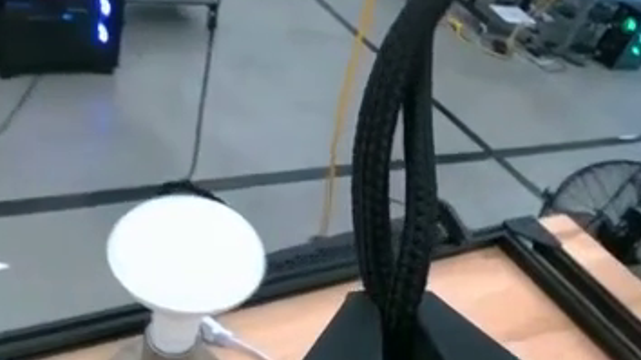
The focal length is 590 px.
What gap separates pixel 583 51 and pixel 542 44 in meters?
0.48

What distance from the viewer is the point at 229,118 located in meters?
2.51

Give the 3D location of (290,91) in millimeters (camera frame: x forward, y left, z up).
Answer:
(2868, 142, 425)

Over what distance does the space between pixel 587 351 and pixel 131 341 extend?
0.48 m

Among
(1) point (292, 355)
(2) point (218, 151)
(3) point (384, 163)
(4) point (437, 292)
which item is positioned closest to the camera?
(3) point (384, 163)

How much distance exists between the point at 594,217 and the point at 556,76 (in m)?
2.70

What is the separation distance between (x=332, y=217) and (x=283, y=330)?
161.3cm

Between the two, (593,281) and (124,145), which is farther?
(124,145)

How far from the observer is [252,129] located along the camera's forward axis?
2495mm

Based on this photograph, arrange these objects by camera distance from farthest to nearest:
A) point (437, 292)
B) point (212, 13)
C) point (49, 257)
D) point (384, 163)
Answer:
point (212, 13) → point (49, 257) → point (437, 292) → point (384, 163)

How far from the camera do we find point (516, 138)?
3251mm

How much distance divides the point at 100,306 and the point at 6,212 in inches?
17.99

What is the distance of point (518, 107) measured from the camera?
363.1cm

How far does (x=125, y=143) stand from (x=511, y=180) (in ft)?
5.86

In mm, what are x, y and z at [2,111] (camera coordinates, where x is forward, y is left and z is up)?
(2112, 1127, 242)

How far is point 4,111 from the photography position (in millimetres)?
2115

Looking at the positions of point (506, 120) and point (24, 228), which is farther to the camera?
point (506, 120)

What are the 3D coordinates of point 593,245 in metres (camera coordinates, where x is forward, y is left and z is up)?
(0.812, -0.385, -0.092)

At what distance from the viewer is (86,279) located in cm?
161.3

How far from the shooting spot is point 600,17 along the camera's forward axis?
482.2 centimetres

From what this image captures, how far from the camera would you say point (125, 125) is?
2.25m

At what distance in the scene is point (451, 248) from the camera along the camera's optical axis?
69.9cm
